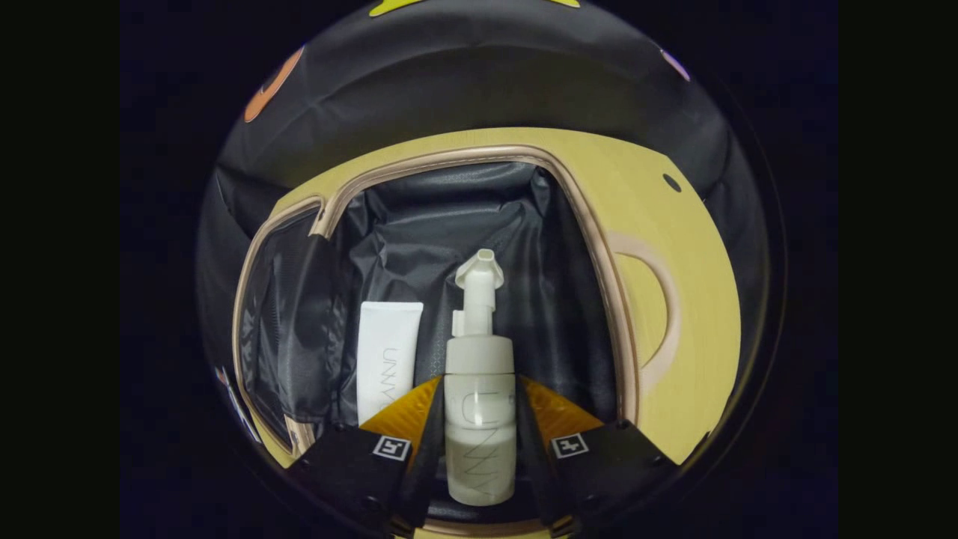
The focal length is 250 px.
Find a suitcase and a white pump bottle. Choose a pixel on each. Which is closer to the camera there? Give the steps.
Suitcase: at (449, 156), depth ≈ 23.1 cm
White pump bottle: at (479, 427), depth ≈ 10.3 cm
Depths: 10.3 < 23.1
Answer: white pump bottle
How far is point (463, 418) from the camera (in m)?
0.105
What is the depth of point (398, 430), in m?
0.082
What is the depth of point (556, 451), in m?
0.062
